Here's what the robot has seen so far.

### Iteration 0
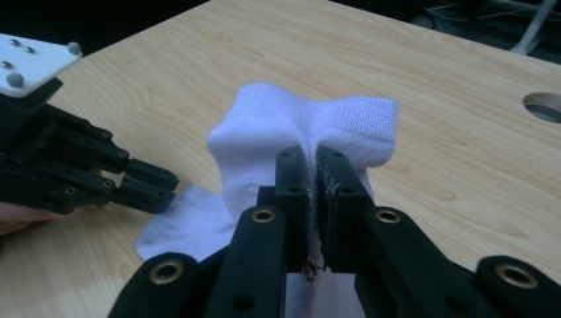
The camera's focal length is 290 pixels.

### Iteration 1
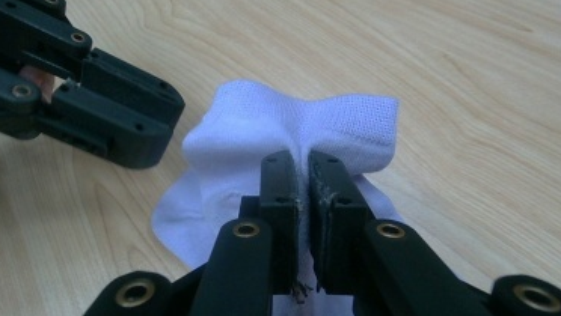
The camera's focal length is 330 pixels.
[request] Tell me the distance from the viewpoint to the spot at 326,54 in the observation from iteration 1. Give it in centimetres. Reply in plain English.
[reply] 23.2 cm.
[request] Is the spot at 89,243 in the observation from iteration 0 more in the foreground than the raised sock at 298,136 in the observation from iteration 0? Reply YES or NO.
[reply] NO.
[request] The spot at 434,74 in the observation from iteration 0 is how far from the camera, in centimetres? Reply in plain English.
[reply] The spot at 434,74 in the observation from iteration 0 sits about 34.4 cm away.
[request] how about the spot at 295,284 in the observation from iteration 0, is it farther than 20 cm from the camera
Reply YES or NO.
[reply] NO.
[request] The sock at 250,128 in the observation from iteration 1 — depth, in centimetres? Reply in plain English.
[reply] It's roughly 9.8 cm from the lens.
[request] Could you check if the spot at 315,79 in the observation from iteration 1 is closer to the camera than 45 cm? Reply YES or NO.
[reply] YES.
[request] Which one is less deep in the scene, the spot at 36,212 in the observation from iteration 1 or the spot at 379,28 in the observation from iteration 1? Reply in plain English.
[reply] The nearer one is the spot at 36,212 in the observation from iteration 1.
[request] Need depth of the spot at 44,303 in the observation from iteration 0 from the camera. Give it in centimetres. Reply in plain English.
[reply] Roughly 20.9 cm from the viewpoint.
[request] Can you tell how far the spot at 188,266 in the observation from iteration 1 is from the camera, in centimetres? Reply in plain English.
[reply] Somewhere near 15.3 cm.
